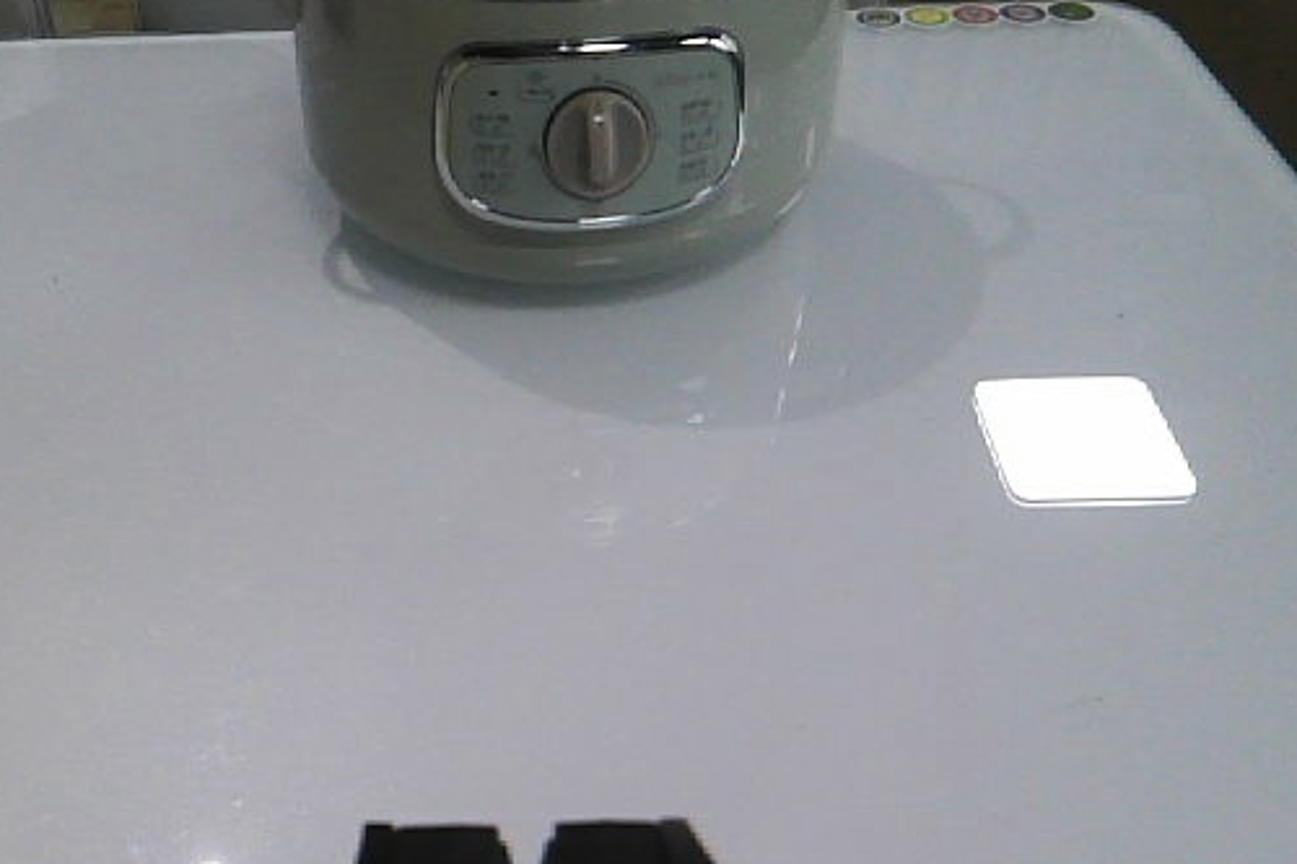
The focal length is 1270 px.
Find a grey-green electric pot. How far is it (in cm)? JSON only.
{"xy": [517, 131], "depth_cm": 49.3}
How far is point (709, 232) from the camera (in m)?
0.540
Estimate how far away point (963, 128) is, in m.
0.672
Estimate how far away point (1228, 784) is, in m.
0.384
